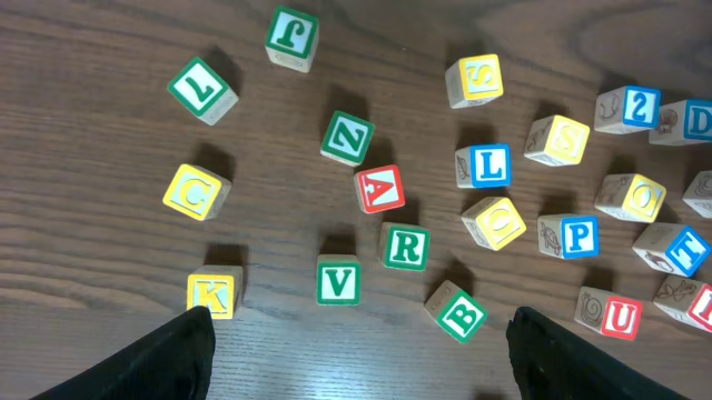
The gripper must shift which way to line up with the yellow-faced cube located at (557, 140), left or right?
right

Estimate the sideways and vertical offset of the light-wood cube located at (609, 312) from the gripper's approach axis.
right: 7.6 in, down: 4.9 in

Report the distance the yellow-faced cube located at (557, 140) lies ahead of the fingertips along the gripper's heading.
about 7.4 in

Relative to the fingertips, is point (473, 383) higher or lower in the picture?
lower

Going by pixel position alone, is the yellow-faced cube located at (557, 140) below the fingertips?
no

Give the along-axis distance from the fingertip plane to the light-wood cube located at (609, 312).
about 5.4 in

